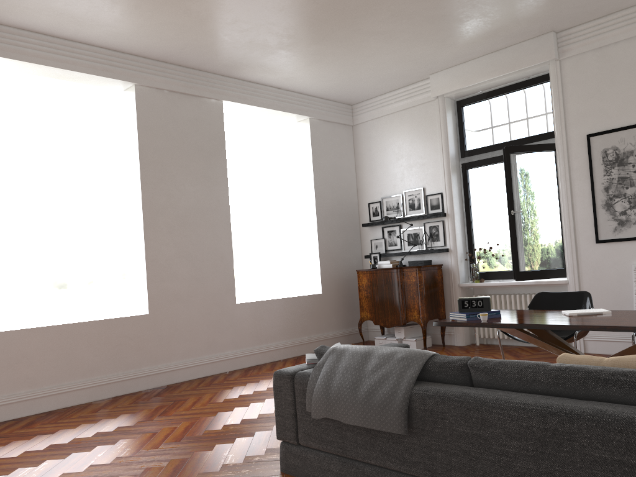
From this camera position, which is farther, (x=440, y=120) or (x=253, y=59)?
(x=440, y=120)

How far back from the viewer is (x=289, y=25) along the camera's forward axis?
6.14 metres

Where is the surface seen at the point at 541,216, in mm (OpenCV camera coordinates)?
(2901, -441, 7135)

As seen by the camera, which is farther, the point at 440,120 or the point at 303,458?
the point at 440,120

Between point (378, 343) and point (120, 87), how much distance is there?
16.6 feet

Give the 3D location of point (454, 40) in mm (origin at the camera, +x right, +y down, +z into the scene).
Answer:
(1715, -2627, 6894)

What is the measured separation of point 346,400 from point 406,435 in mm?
388

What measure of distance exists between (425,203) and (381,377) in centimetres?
576

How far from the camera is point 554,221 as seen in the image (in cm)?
714

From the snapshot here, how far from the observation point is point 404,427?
2746 mm

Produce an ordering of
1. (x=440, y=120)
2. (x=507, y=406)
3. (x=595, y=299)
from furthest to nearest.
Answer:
(x=440, y=120)
(x=595, y=299)
(x=507, y=406)

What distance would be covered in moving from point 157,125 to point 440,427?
5470mm

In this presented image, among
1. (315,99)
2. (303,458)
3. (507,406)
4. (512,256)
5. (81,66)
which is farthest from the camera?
(315,99)

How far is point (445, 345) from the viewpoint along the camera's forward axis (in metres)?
8.14

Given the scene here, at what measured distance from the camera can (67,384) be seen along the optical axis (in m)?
5.87

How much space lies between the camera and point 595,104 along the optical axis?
260 inches

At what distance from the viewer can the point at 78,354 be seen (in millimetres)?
5971

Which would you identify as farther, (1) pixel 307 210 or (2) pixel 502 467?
(1) pixel 307 210

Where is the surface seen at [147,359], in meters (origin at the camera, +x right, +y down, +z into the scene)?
(-2.02, 1.29, 6.52)

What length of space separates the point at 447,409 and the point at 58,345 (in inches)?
183

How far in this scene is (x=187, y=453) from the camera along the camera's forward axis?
4018mm

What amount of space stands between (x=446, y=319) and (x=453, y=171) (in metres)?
3.82

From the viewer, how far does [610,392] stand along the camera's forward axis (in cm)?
226
